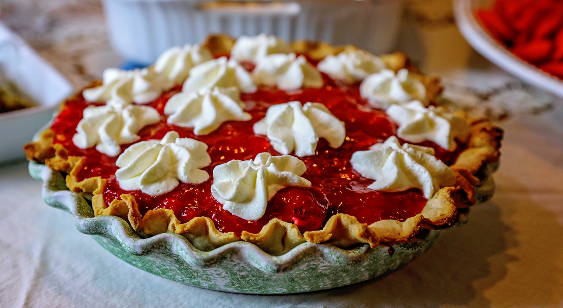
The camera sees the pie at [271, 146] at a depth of 42.2 centimeters.
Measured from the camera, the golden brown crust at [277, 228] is 37.1 centimeters away.
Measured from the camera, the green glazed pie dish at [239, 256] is 35.9 centimeters away.
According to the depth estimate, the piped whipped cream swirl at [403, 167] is 40.8 centimeters from the camera.
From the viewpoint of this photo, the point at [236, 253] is 35.8 centimeters away.
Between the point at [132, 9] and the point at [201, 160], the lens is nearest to the point at [201, 160].
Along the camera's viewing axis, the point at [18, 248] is 43.7 centimeters out.
